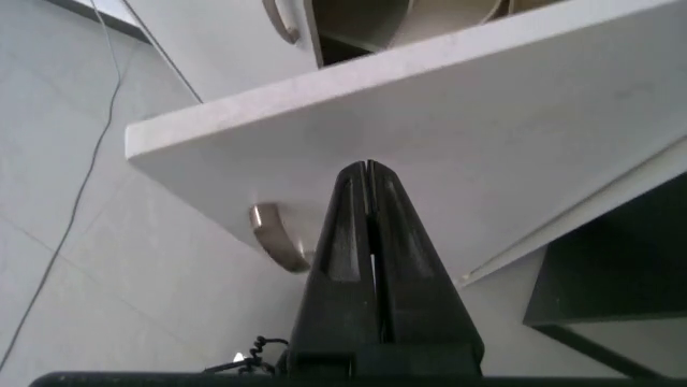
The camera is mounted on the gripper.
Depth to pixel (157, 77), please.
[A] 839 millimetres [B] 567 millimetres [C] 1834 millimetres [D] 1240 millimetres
[D] 1240 millimetres
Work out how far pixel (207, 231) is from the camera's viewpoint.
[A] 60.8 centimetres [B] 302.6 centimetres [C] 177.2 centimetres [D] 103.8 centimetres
[D] 103.8 centimetres
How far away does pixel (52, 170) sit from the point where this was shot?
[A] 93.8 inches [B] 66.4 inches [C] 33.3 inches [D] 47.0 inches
[D] 47.0 inches
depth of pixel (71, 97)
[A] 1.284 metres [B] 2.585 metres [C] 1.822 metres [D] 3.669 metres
[A] 1.284 metres
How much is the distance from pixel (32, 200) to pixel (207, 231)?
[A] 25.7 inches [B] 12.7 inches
[A] 25.7 inches
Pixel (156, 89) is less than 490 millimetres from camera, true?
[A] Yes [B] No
[B] No
